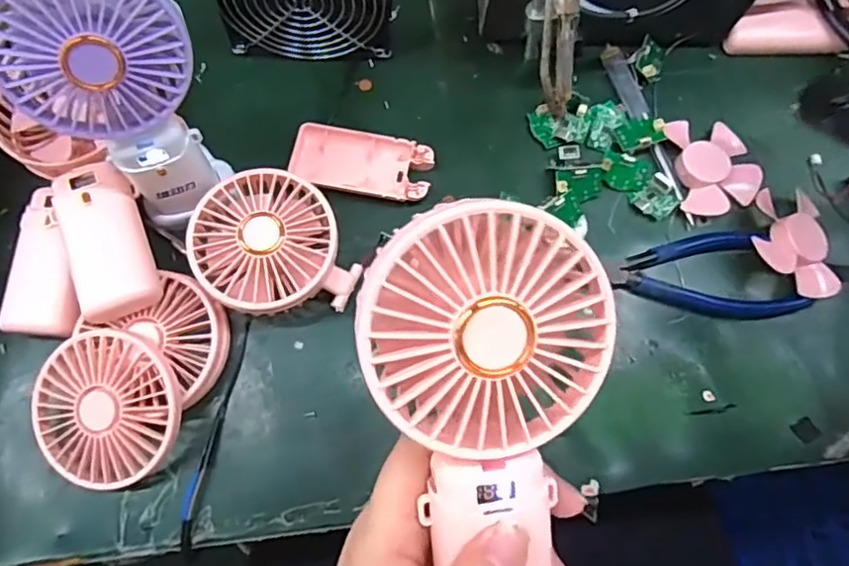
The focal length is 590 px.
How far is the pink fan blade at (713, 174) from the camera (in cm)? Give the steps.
Edge pixels: (674, 170), (763, 171)
Actual span: about 6.1 cm
Apparent span = sqrt((763 - 674)^2 + (171 - 170)^2) = 89 px
Depth = focal length * actual span / apparent span = 590 * 6.1 / 89 = 40.4 cm
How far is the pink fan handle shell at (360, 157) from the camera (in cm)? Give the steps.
Edge pixels: (290, 158), (429, 184)
Actual span: about 9.9 cm
Apparent span = sqrt((429 - 290)^2 + (184 - 158)^2) = 141 px
Depth = focal length * actual span / apparent span = 590 * 9.9 / 141 = 41.4 cm
